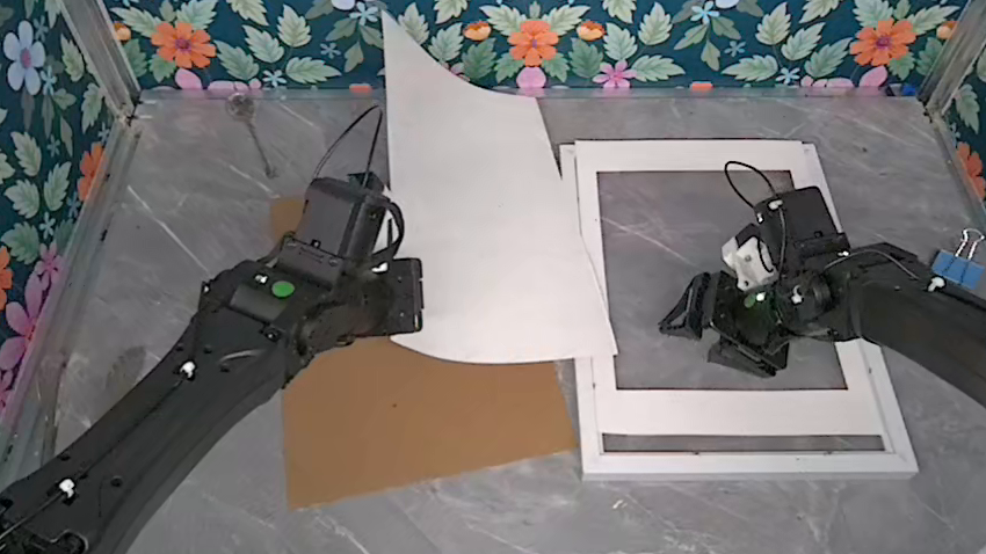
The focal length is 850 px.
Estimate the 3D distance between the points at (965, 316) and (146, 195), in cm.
95.4
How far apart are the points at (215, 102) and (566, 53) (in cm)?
51.1
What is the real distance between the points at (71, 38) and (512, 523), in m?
0.831
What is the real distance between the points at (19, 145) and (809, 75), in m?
1.061
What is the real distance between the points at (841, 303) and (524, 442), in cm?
37.6
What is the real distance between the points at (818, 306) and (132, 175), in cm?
88.6
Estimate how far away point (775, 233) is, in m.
0.781
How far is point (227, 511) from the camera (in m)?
0.857
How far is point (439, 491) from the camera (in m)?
0.872
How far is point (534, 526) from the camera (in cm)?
85.4
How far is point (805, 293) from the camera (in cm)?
70.4
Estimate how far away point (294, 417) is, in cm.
93.4
